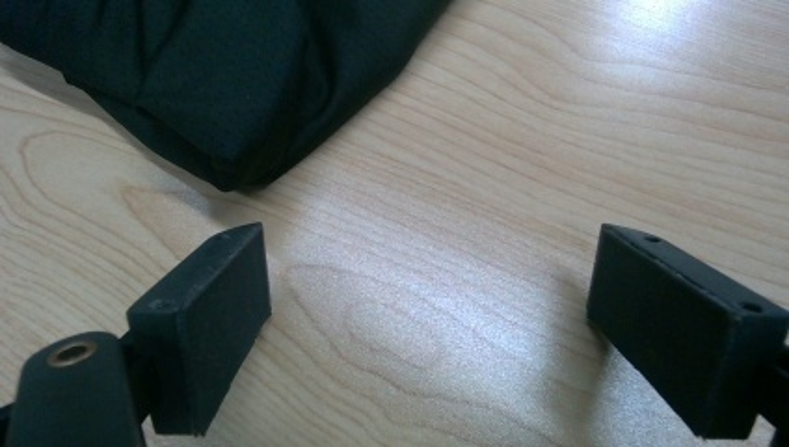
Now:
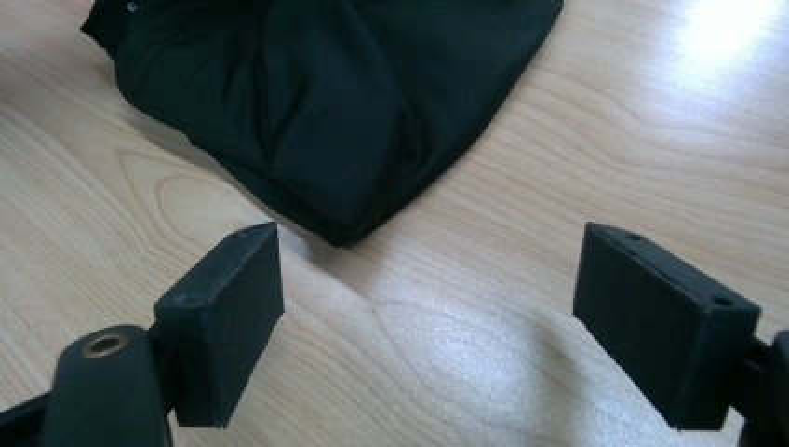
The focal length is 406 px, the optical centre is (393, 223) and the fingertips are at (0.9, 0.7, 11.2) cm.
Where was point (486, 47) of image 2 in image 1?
out of view
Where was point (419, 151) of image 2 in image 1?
[325, 86]
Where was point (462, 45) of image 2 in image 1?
out of view
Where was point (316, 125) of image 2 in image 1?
[199, 47]
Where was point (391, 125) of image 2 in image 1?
[292, 57]
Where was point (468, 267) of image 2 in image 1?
[391, 221]
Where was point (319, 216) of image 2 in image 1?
[200, 154]
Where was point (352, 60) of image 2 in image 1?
out of view
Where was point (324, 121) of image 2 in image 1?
[208, 43]
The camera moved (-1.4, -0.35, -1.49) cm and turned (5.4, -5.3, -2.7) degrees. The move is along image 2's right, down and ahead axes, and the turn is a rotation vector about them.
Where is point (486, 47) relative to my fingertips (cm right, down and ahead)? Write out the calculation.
Same point in image 1: out of view, so can't triangulate
Depth by eye ≈ 16.5 cm
Right of the camera = (x - centre x) * depth / focal length = (486 - 393) * 16.5 / 406 = 3.8 cm
Down from the camera = (y - centre y) * depth / focal length = (47 - 223) * 16.5 / 406 = -7.2 cm
Offset = (right, down, depth) - fingertips = (3.8, -7.2, 16.5) - (0.9, 0.7, 11.2) = (2.9, -7.9, 5.3) cm
Between the fingers? no
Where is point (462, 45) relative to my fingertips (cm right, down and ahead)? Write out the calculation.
Same point in image 1: out of view, so can't triangulate
Depth by eye ≈ 16.5 cm
Right of the camera = (x - centre x) * depth / focal length = (462 - 393) * 16.5 / 406 = 2.8 cm
Down from the camera = (y - centre y) * depth / focal length = (45 - 223) * 16.5 / 406 = -7.2 cm
Offset = (right, down, depth) - fingertips = (2.8, -7.2, 16.5) - (0.9, 0.7, 11.2) = (1.9, -7.9, 5.3) cm
Between the fingers? no
